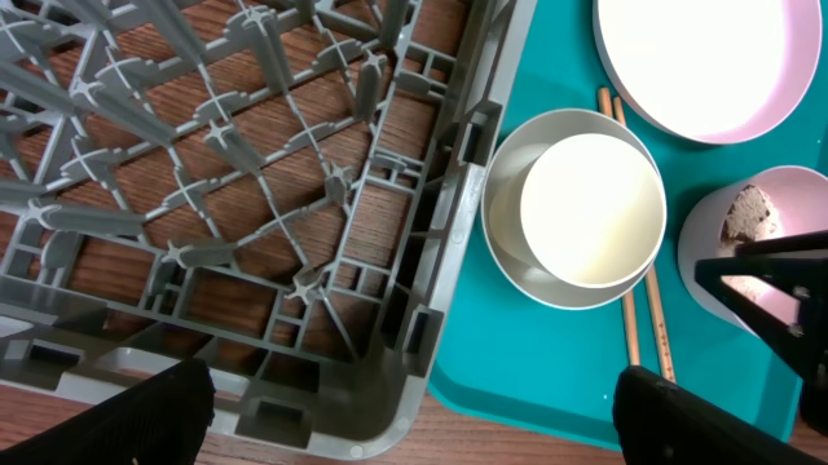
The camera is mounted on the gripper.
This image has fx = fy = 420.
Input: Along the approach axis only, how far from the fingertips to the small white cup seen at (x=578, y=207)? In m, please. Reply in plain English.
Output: Counting only the direction the gripper points, the small white cup seen at (x=578, y=207) is ahead of the jaw tips by 0.122 m.
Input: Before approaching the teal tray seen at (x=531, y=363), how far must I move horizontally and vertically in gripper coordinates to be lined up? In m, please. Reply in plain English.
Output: To center the teal tray seen at (x=531, y=363) on the tool axis, the gripper moves 0.081 m to the right and 0.137 m down.
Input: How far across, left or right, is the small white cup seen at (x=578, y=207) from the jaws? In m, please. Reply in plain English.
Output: The side offset from the fingertips to the small white cup seen at (x=578, y=207) works out to 0.082 m to the right.
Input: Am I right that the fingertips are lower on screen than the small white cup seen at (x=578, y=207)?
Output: Yes.
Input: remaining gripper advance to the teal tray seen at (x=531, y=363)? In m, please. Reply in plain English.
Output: The forward distance from the fingertips along the approach axis to the teal tray is 0.152 m.
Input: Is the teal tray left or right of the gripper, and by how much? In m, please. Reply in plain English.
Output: The arm's lateral step to align the jaws with the teal tray is 0.081 m to the right.
